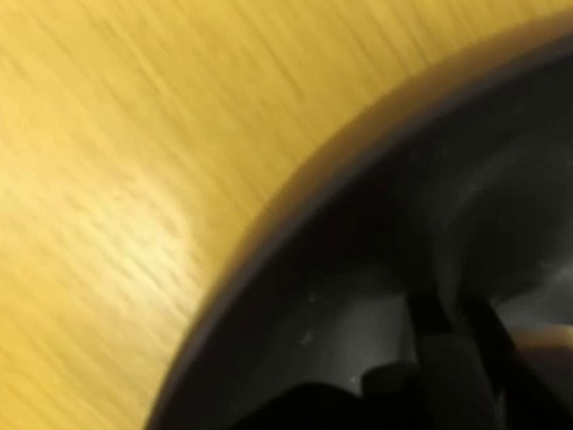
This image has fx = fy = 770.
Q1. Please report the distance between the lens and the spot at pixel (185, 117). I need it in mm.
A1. around 151 mm

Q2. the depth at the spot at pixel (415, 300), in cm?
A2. around 16.3 cm

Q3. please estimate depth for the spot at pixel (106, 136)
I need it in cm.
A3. around 15.2 cm

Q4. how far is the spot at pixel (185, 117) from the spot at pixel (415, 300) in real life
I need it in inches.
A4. around 2.4 in

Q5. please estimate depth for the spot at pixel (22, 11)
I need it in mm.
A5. around 142 mm

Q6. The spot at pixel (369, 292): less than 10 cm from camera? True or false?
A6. false

